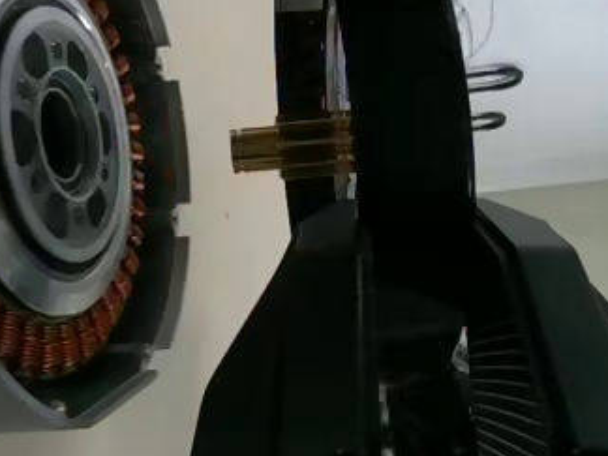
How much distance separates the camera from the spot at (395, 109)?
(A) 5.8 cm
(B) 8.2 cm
B
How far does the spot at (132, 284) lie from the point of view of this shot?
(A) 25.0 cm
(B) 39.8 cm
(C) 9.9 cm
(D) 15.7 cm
D
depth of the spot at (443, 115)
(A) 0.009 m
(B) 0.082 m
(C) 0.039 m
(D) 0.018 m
B
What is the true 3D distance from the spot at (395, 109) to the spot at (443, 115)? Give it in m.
0.006 m.
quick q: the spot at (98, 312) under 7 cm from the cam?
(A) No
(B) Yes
A
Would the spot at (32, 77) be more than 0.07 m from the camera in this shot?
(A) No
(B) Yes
B
